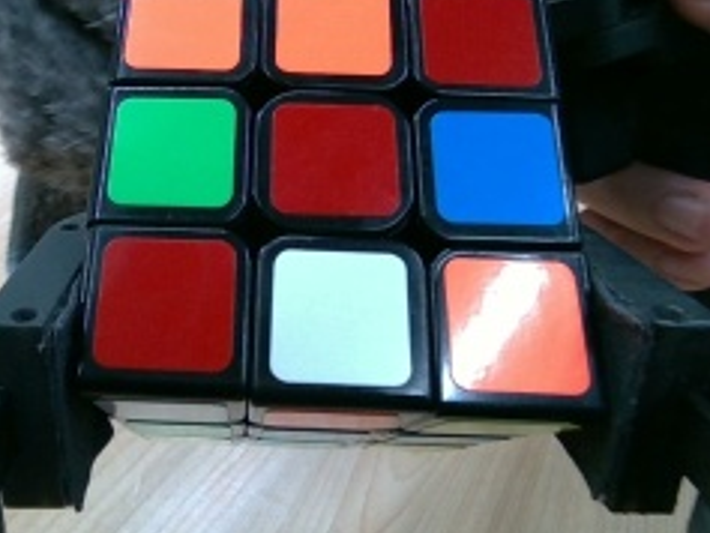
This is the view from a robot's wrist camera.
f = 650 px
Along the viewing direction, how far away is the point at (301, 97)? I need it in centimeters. 8.2 cm.
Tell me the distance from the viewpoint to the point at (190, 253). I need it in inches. 3.0 in.
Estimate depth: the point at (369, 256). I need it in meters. 0.078 m.
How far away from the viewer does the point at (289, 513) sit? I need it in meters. 0.239 m.
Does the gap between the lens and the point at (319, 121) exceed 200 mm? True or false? False.
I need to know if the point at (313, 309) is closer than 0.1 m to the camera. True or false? True.
